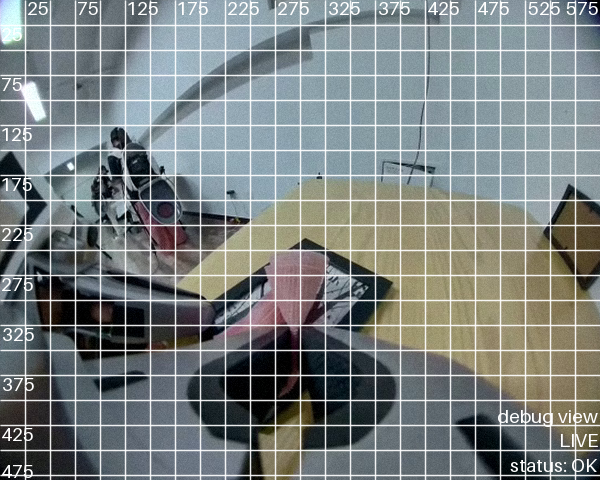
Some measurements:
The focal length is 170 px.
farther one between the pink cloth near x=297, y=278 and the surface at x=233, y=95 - The surface at x=233, y=95
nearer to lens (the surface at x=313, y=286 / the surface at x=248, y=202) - The surface at x=313, y=286
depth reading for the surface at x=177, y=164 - 180.8cm
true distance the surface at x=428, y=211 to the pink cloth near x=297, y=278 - 27.7cm
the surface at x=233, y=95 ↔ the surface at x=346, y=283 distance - 155.7cm
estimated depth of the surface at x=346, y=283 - 14.7cm
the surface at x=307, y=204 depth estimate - 32.2cm
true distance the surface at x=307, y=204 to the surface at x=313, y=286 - 23.4cm
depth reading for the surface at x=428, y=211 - 24.9cm
